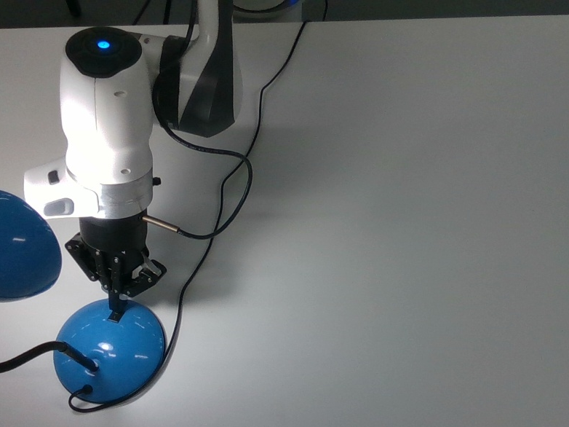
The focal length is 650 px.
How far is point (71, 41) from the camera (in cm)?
60.0
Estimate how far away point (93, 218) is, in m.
0.707
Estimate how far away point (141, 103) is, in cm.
62.2
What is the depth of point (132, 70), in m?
0.598
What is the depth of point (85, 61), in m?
0.587
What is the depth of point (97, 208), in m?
0.676
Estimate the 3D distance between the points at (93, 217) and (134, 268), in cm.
8.8
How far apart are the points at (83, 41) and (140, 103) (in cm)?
7.4
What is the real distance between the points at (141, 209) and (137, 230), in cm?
3.5
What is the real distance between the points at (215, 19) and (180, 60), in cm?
5.7
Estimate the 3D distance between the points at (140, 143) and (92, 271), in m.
0.224
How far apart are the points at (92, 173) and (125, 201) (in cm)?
4.6
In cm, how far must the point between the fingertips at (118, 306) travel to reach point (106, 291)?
3.0
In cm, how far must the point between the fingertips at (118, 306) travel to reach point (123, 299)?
3.0
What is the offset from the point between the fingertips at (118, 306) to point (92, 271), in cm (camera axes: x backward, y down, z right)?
4.4, -4.6, -1.9
